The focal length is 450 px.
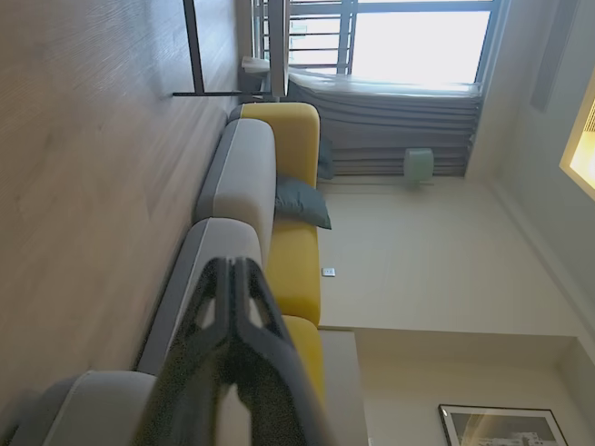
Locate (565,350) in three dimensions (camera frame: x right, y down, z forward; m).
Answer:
(1.412, 0.676, 2.534)

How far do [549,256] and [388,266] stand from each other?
971 mm

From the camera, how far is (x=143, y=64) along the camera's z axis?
136.4 cm

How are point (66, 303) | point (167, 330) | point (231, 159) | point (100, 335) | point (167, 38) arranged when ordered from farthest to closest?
point (231, 159) > point (167, 38) > point (167, 330) > point (100, 335) > point (66, 303)

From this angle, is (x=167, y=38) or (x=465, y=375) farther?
(x=465, y=375)

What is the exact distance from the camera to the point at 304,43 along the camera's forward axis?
141.48 inches

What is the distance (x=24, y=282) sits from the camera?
0.770m

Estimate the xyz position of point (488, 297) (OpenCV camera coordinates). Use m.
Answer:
(1.088, 0.429, 2.722)

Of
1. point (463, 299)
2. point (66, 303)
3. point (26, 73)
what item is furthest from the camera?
point (463, 299)

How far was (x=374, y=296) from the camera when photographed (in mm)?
2745

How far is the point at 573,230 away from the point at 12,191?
2924 millimetres

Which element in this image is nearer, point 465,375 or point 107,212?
point 107,212

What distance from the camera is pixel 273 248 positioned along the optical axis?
2.584 m

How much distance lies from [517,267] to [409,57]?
1.781 m

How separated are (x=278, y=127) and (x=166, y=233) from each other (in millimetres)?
1470

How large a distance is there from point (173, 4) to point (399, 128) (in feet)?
7.665

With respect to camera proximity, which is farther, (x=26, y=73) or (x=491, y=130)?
(x=491, y=130)

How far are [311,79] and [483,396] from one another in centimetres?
250.0

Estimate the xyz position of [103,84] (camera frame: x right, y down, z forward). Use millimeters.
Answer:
(-495, -353, 1075)

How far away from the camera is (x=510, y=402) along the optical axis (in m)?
2.457

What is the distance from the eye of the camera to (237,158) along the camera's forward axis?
2341 mm

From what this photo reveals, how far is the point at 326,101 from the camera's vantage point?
3560 millimetres

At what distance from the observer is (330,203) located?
141.32 inches
